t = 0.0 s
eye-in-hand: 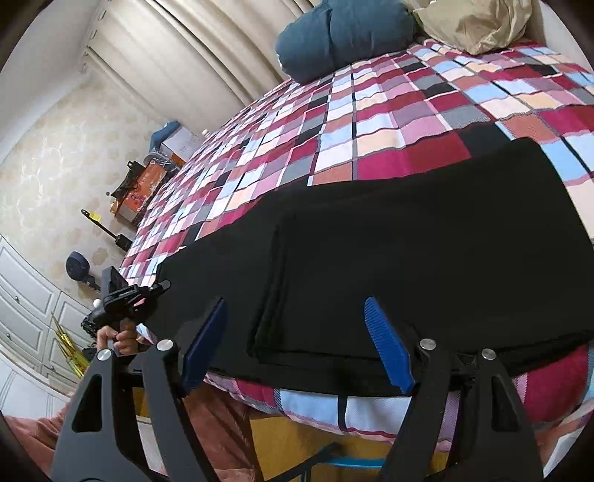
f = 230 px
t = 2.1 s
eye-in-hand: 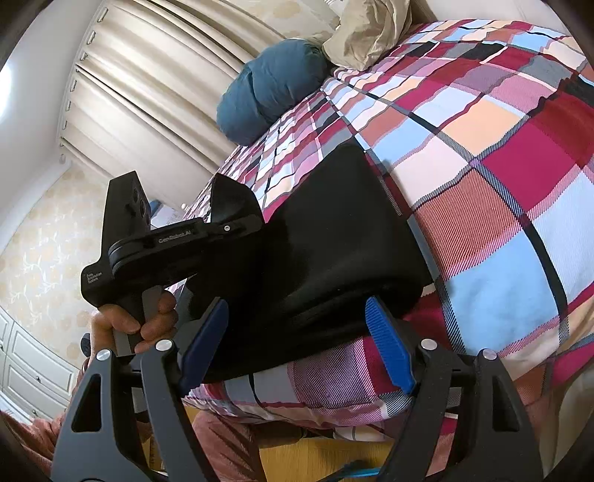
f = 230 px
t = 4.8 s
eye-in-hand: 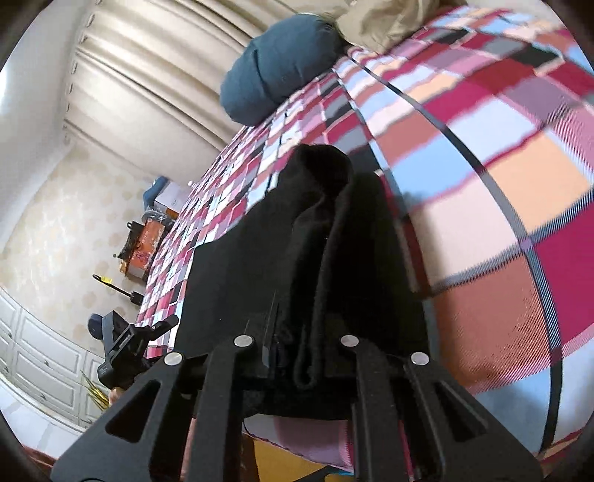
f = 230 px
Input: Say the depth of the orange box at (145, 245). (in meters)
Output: roughly 1.882 m
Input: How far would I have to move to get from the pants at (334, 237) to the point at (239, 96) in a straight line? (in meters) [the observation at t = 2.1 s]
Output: roughly 0.911 m
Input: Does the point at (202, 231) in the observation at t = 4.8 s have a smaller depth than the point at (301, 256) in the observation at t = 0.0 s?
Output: nope
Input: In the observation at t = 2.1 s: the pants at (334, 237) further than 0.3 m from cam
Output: nope
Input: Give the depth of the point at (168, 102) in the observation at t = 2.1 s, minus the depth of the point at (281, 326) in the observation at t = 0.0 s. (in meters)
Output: 1.214 m
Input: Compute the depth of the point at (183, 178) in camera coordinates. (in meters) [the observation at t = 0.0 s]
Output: roughly 1.065 m
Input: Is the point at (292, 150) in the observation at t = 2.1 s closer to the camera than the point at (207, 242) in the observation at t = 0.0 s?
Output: nope
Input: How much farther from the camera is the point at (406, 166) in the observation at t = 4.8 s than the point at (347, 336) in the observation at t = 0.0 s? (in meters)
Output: 0.024 m
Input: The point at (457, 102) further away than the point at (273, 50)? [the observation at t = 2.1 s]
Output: nope
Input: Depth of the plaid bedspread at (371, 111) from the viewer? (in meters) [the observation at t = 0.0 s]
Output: roughly 0.360 m
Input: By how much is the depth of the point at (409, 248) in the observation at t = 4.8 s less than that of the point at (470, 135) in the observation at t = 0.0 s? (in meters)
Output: 0.045 m
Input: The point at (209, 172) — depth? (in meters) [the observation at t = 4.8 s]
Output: roughly 1.307 m
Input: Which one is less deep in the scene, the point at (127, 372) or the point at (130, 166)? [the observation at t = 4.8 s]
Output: the point at (127, 372)
